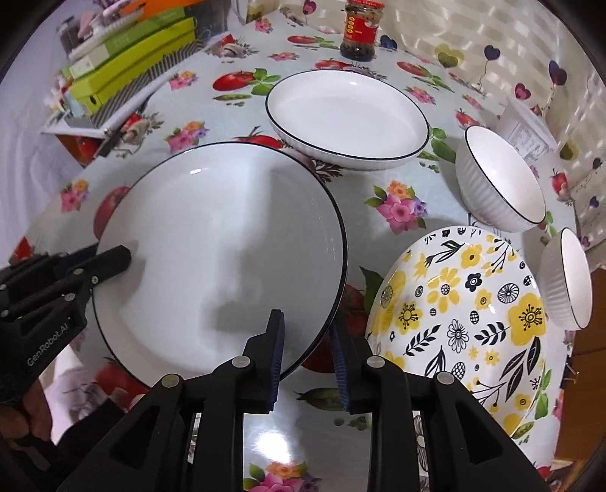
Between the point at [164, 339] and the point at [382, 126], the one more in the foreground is the point at [164, 339].
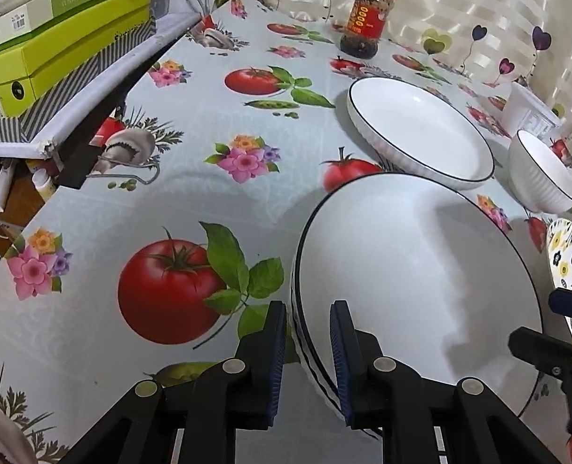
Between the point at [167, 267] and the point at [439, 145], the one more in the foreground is the point at [167, 267].
